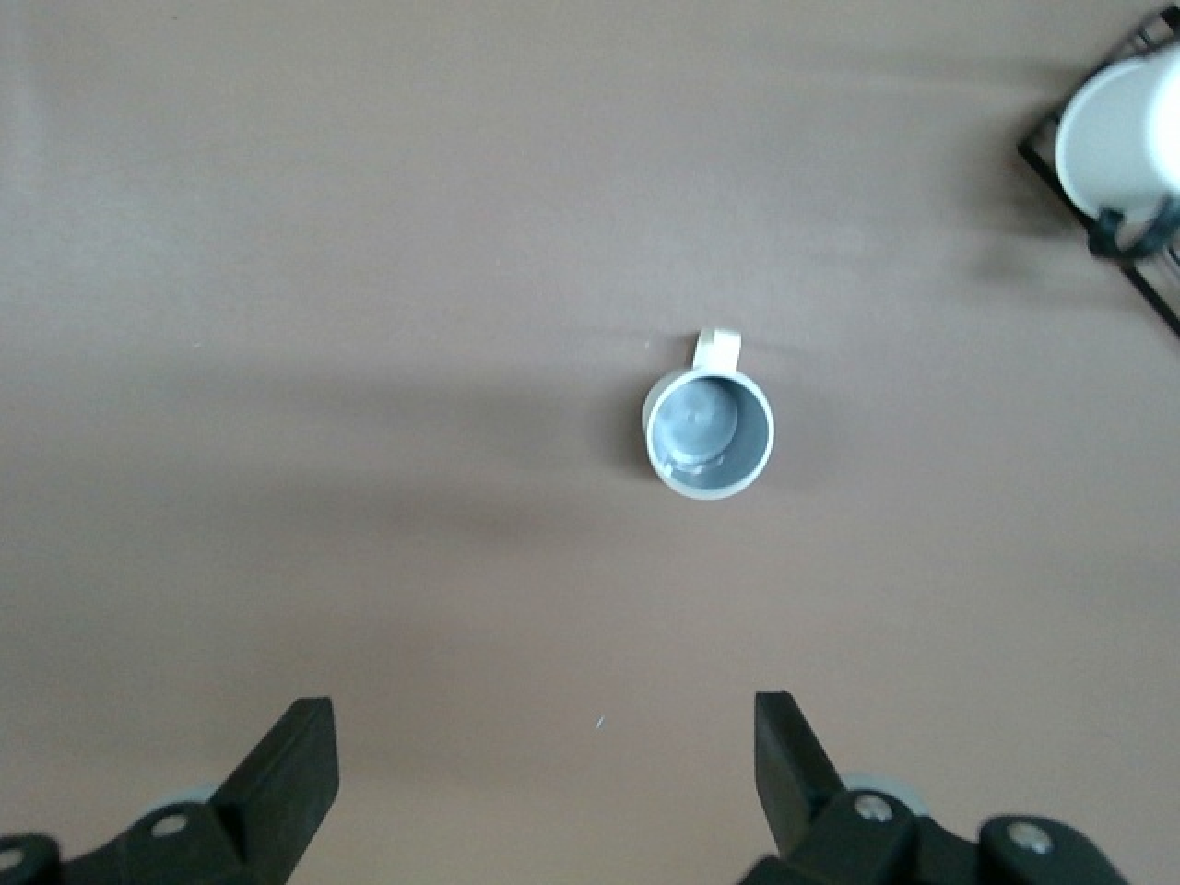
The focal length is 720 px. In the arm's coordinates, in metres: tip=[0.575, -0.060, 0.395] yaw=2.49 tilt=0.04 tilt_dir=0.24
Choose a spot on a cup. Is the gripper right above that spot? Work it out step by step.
Cup: pixel (708, 436)
Going straight down, the gripper lands at: (589, 446)
Offset right in the picture ≈ 0.092 m
Offset up in the picture ≈ 0.008 m
Picture right, in the arm's axes = (cos(yaw), sin(yaw)) = (cos(2.49), sin(2.49)) = (-0.795, 0.606)
Picture up, in the arm's axes = (-sin(yaw), cos(yaw)) = (-0.606, -0.795)
Move = offset right × picture right + offset up × picture up = 0.092 × (-0.795, 0.606) + 0.008 × (-0.606, -0.795) = (-0.078, 0.049) m
Target = tip + move = (0.575, -0.060) + (-0.078, 0.049) = (0.497, -0.011) m
Distance to move = √((-0.078)² + 0.049²) = 0.092 m
Lined up (within 0.02 m)? 0.092 ≥ 0.02, so no
